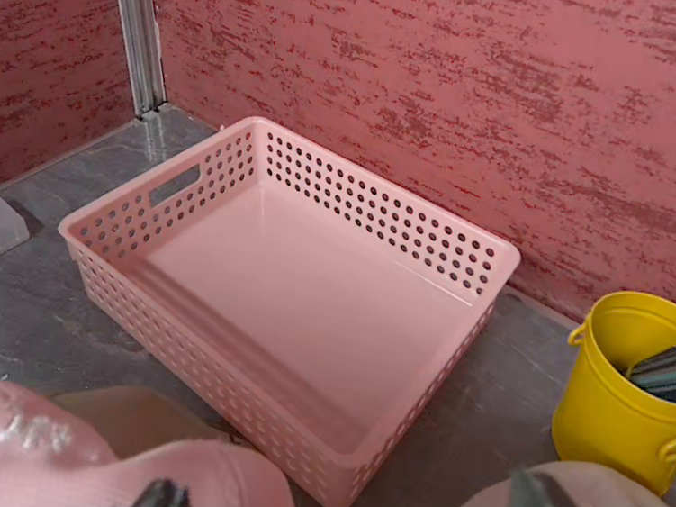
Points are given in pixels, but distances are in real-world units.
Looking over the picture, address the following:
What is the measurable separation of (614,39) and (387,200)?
9.92 inches

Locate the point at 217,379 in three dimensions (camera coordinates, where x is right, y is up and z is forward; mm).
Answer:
(-91, -85, 475)

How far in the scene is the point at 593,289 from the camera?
23.55 inches

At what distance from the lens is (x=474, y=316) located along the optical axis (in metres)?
0.489

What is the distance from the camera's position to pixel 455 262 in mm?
593

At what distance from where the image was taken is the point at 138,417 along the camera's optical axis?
417 millimetres

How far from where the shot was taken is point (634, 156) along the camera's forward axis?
50.2cm

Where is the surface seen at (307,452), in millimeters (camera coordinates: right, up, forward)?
(-20, -123, 432)

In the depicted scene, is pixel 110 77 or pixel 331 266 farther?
pixel 110 77

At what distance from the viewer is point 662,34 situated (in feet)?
1.439

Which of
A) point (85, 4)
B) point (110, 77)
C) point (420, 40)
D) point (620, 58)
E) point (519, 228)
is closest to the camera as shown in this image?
point (620, 58)

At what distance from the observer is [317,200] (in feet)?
2.226

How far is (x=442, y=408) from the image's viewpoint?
528 millimetres

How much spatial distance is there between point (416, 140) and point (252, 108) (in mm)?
254

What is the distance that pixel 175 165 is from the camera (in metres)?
0.613

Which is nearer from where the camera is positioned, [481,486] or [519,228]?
[481,486]

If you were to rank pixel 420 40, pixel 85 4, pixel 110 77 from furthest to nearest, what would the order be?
1. pixel 110 77
2. pixel 85 4
3. pixel 420 40

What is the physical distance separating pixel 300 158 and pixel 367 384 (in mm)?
250

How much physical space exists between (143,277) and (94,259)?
0.096 metres

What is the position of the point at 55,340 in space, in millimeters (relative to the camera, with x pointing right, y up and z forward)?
(-254, -69, 561)

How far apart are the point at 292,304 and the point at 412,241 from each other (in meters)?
0.133

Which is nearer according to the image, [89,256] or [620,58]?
[620,58]

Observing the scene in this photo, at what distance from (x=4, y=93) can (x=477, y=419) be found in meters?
0.650
